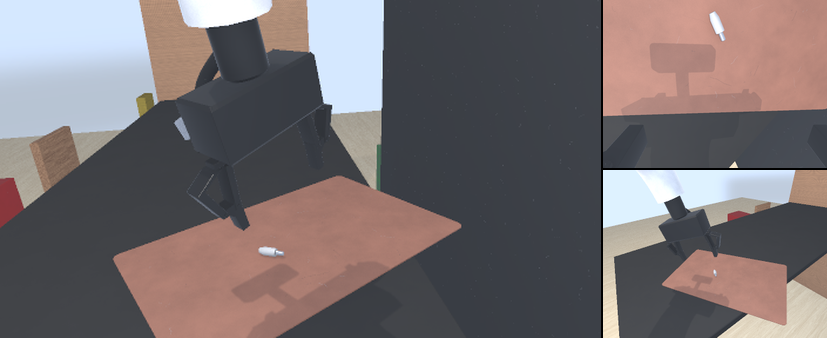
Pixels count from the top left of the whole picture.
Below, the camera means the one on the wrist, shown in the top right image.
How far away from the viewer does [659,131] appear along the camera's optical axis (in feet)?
0.705

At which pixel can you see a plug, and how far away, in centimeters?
(717, 25), 17.0 centimeters

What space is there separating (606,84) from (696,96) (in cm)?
10.8

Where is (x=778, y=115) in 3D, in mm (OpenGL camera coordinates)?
(275, -137, -647)

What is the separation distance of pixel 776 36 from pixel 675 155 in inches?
9.26

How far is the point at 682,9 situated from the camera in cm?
16.5

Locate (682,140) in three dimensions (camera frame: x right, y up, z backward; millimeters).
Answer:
(-51, -87, -232)

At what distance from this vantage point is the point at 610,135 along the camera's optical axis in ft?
0.648

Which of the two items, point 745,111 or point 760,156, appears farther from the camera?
point 760,156

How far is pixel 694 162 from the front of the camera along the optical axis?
25.6 centimetres

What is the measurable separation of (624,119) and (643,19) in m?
0.127

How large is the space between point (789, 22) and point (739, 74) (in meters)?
0.098

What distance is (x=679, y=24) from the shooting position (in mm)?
169

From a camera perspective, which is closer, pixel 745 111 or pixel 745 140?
pixel 745 111

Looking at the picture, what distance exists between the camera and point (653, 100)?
0.636 ft

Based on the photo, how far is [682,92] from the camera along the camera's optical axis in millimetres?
201

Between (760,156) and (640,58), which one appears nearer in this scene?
(640,58)

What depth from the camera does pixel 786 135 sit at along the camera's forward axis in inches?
22.63
